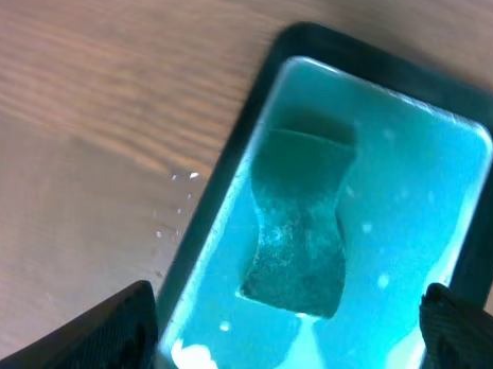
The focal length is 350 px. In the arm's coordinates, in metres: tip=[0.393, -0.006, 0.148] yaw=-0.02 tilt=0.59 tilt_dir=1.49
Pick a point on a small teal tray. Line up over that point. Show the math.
Small teal tray: at (456, 156)
Going straight down, the gripper lands at: (280, 257)
Offset right in the image ~ 0.132 m
Offset up in the image ~ 0.072 m
Image right, in the arm's axes = (cos(yaw), sin(yaw)) = (cos(-0.02), sin(-0.02)) = (1.000, -0.020)
Image up, in the arm's axes = (-sin(yaw), cos(yaw)) = (0.020, 1.000)
Move = offset right * image right + offset up * image up = 0.132 * (1.000, -0.020) + 0.072 * (0.020, 1.000) = (0.133, 0.069) m
Target = tip + move = (0.393, -0.006) + (0.133, 0.069) = (0.526, 0.063) m
Distance to move = sqrt(0.133**2 + 0.069**2) = 0.150 m
Lined up before moving (within 0.02 m)? 0.150 >= 0.02, so no
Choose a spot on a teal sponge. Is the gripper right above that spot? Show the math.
Teal sponge: at (299, 236)
Going straight down, the gripper lands at: (280, 257)
Offset right in the image ~ 0.012 m
Offset up in the image ~ 0.012 m
Image right, in the arm's axes = (cos(yaw), sin(yaw)) = (cos(-0.02), sin(-0.02)) = (1.000, -0.020)
Image up, in the arm's axes = (-sin(yaw), cos(yaw)) = (0.020, 1.000)
Move = offset right * image right + offset up * image up = 0.012 * (1.000, -0.020) + 0.012 * (0.020, 1.000) = (0.012, 0.012) m
Target = tip + move = (0.393, -0.006) + (0.012, 0.012) = (0.405, 0.006) m
Distance to move = sqrt(0.012**2 + 0.012**2) = 0.017 m
Lined up (within 0.02 m)? 0.017 < 0.02, so yes
